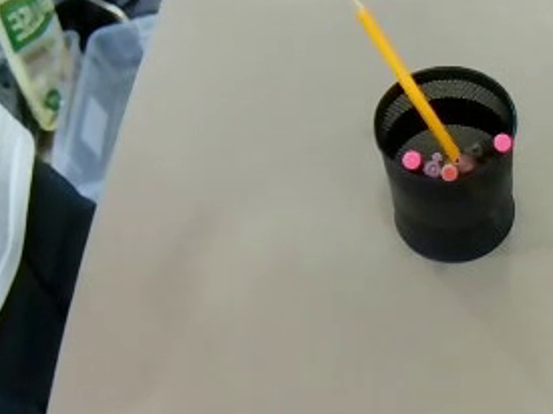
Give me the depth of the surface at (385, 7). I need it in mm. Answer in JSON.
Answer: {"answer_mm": 610}
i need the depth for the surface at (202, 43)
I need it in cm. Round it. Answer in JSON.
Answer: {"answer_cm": 64}
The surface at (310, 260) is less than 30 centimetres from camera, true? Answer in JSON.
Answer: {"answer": false}
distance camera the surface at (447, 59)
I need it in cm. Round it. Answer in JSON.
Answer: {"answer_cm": 56}
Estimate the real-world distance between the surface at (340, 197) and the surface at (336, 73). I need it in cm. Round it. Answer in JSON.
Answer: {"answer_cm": 12}
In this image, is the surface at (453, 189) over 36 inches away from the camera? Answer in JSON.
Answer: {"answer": false}
